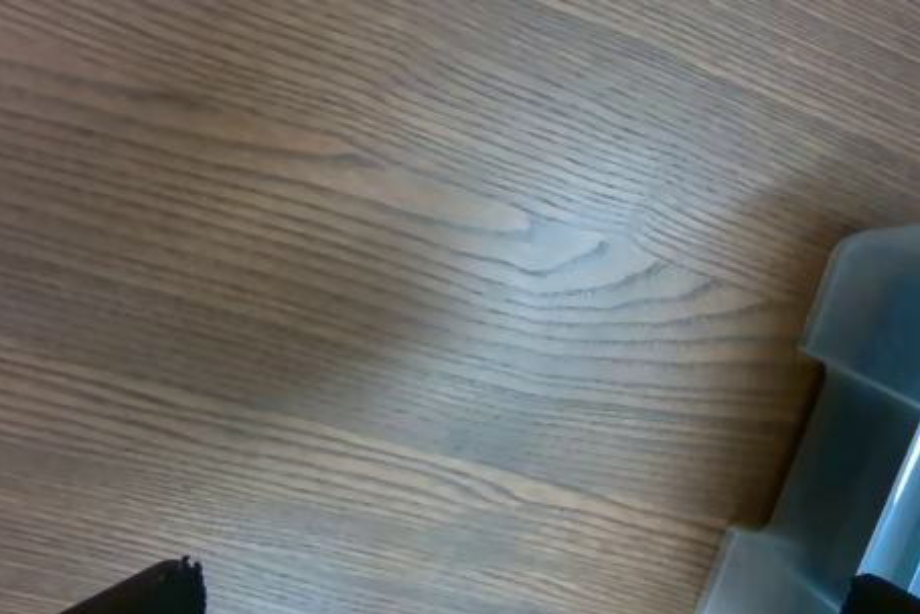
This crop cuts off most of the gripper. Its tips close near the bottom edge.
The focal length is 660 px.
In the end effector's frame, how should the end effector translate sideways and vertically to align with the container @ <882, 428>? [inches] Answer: You'd move 6.3 inches right and 3.1 inches down.
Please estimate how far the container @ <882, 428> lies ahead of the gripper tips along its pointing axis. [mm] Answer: 177 millimeters.
